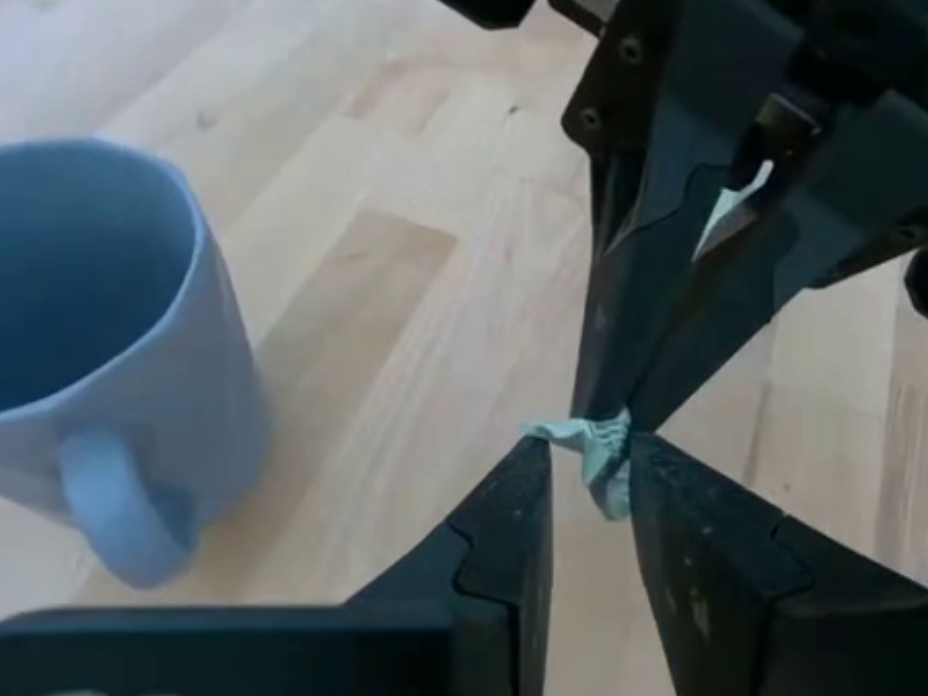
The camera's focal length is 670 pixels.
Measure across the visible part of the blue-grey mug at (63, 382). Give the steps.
Actual span ≈ 9.9 cm
Edge pixels: (63, 141), (63, 519)
Span in the image = 519 - 141 = 378 px
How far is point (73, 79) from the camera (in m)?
0.345
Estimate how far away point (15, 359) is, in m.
0.187
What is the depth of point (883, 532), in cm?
23.0
